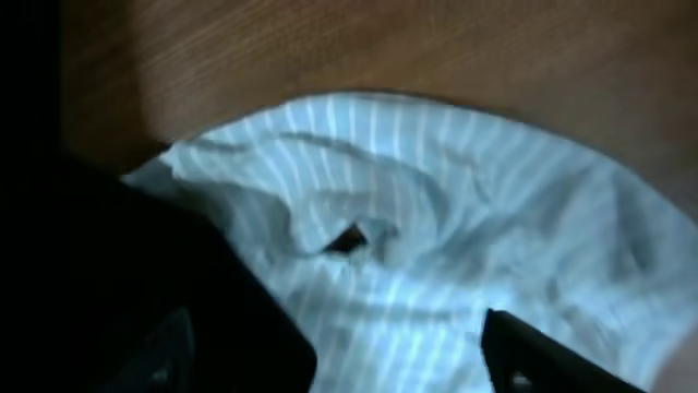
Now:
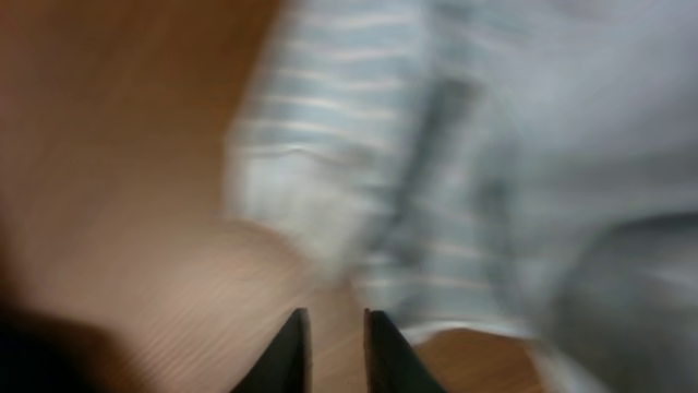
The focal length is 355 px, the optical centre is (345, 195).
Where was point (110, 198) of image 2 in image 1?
[381, 53]
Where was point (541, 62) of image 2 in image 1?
out of view
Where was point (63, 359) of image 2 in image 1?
[215, 236]
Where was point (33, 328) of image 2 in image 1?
[172, 190]
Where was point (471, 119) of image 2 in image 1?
out of view
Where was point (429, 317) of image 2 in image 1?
out of view
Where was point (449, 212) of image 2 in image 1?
out of view
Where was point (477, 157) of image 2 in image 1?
out of view
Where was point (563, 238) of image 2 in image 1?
out of view
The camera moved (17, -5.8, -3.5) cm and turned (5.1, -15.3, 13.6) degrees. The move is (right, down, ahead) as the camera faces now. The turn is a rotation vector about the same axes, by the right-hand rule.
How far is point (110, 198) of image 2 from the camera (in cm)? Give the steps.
In image 1: (381, 53)
Lens distortion: small
Without the rotation = (381, 53) rotated by (-5.1, 15.3, -13.6) degrees = (446, 66)
Shift in x = 446 - 110 = 336 px
Pixels from centre = 446 - 345 = 101 px
Depth = (focal length * move right - pixels from centre * move ahead) / shift = (355 * 17 - 101 * (-3.5)) / 336 = (6035 - (-353.5)) / 336 = 6388.5 / 336 = 19.0 cm
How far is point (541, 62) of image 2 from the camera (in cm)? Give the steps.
In image 1: out of view, so can't triangulate
Depth: about 11.2 cm
